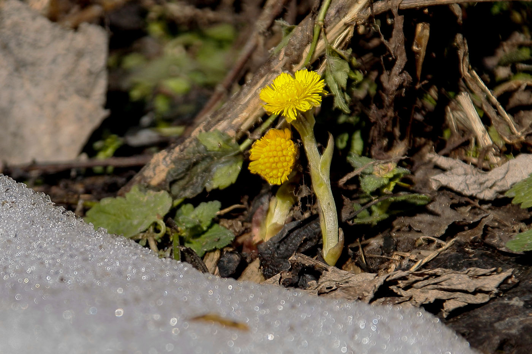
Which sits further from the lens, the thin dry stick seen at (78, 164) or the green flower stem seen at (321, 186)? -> The thin dry stick
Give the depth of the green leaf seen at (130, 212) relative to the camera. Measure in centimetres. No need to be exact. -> 26 cm
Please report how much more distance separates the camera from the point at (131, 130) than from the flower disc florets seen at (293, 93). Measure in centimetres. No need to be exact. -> 14 cm
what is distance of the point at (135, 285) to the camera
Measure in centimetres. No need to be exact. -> 21 cm
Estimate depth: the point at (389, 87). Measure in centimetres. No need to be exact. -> 25 cm
